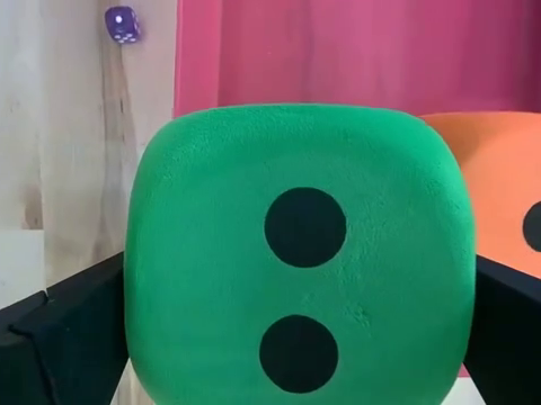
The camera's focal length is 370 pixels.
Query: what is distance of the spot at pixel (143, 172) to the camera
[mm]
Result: About 75 mm.
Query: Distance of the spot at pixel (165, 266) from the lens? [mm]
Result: 75 mm from the camera.
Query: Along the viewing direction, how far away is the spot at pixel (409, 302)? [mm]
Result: I'd say 77 mm.
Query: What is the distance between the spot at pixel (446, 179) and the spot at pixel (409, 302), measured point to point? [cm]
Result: I get 2.6 cm.
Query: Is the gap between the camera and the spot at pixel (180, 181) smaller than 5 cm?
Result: Nope.
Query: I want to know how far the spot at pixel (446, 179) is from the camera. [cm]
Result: 7.5 cm from the camera.
